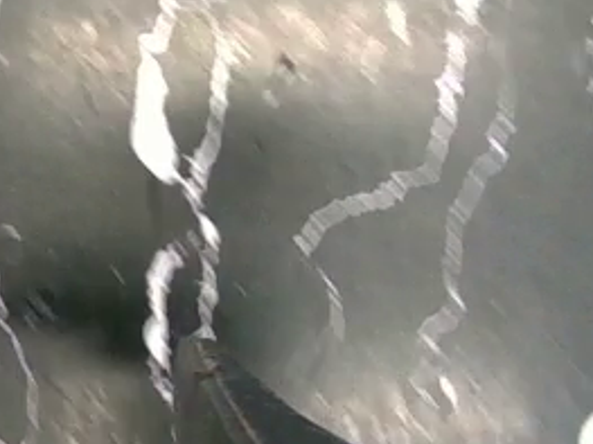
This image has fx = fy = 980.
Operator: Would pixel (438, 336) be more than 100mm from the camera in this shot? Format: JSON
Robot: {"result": true}
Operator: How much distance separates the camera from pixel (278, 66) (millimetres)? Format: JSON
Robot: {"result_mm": 216}
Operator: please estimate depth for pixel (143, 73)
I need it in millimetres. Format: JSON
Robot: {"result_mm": 214}
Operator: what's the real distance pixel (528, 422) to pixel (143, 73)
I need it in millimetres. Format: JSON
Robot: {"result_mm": 115}
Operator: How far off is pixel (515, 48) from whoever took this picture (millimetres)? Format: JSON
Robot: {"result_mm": 221}
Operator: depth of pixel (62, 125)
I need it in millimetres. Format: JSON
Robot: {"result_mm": 213}
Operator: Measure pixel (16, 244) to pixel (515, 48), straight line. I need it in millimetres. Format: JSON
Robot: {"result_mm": 115}
